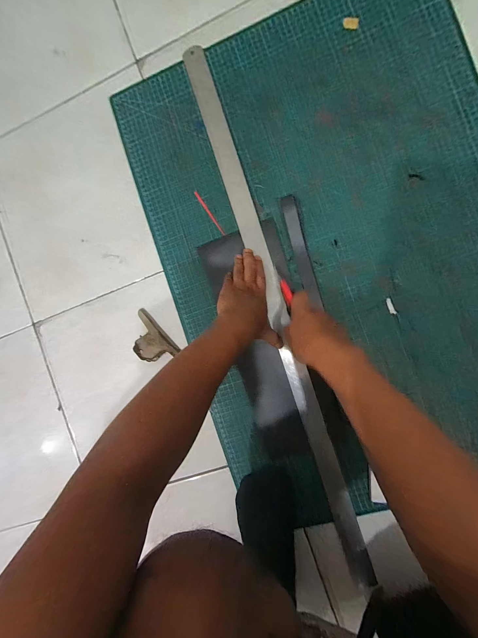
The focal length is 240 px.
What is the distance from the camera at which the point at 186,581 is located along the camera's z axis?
7.97 inches

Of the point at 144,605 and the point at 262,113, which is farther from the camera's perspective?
the point at 262,113

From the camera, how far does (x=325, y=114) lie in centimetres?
43.4

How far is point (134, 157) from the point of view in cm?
47.8

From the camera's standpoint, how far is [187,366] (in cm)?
26.5

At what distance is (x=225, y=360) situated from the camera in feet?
0.990

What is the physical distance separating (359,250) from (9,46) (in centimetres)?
88.6

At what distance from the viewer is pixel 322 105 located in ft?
1.424

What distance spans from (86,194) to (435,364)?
2.366ft

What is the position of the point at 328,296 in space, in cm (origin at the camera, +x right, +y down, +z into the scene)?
(15.7, -3.8, 43.4)

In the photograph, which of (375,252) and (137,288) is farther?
(137,288)

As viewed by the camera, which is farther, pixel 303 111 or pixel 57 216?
pixel 57 216

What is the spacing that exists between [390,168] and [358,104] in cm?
12.5

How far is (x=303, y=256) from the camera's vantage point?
0.436 meters

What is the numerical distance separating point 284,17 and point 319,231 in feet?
1.212

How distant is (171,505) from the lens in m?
0.396

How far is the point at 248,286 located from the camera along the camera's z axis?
39.4 centimetres

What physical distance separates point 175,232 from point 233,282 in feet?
0.544

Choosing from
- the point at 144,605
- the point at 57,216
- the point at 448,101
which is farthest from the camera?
the point at 57,216

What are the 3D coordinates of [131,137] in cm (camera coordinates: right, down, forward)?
(-21.1, -35.2, 48.0)

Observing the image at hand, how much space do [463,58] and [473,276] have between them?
349 millimetres

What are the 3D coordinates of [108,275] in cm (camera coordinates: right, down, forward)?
(-27.1, -8.9, 50.6)

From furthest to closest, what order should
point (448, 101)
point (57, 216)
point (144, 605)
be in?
point (57, 216) → point (448, 101) → point (144, 605)
